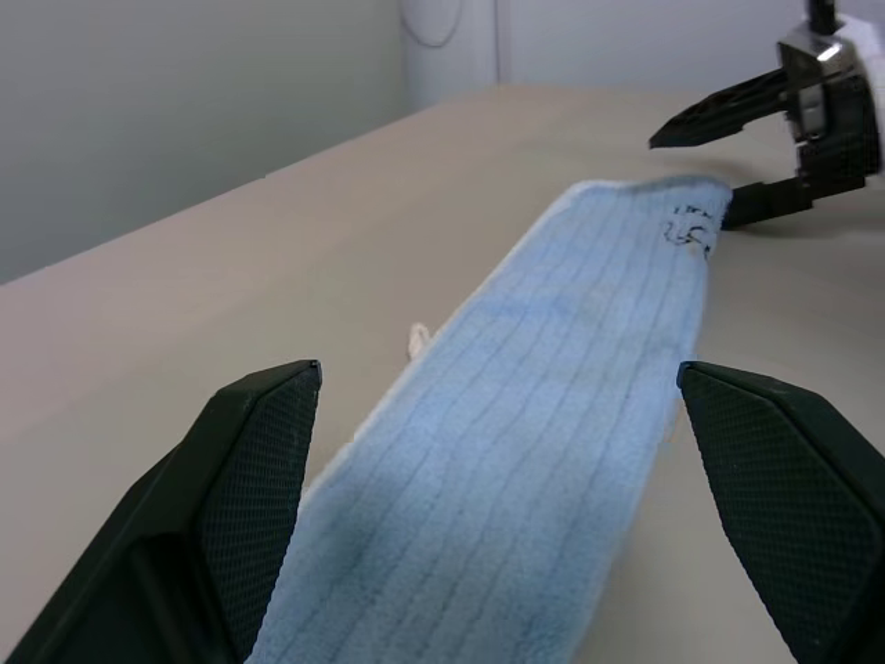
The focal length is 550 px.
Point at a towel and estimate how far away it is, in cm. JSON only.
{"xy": [459, 536], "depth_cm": 16.0}
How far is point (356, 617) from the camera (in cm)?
14.3
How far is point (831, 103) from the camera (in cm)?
25.1
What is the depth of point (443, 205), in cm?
37.1
